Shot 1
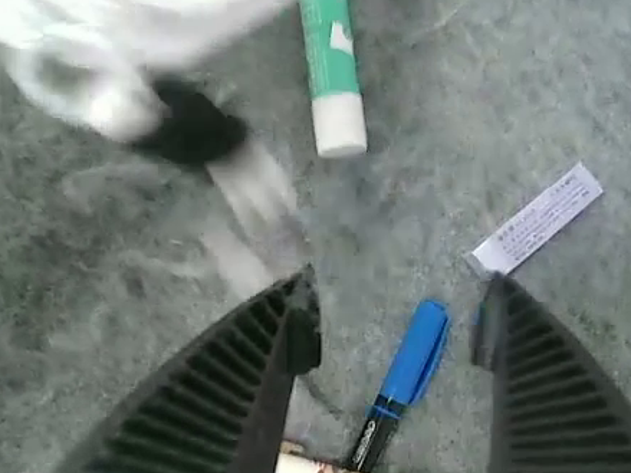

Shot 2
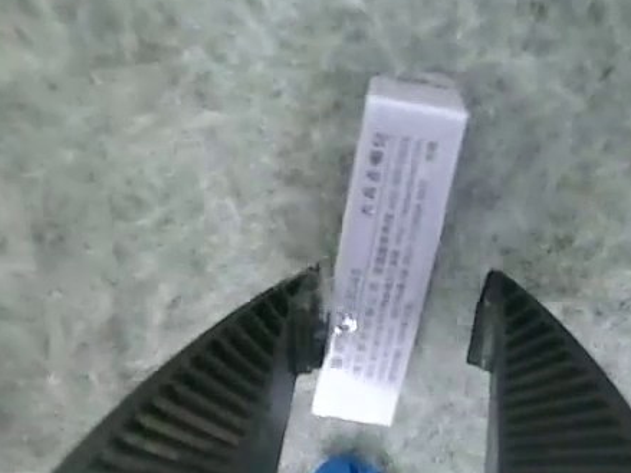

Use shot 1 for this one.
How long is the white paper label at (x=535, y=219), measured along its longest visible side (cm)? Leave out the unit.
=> 6.5
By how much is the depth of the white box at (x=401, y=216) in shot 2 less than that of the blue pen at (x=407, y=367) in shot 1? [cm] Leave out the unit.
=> 13.2
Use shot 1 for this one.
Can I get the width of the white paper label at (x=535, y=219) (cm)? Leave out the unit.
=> 1.6
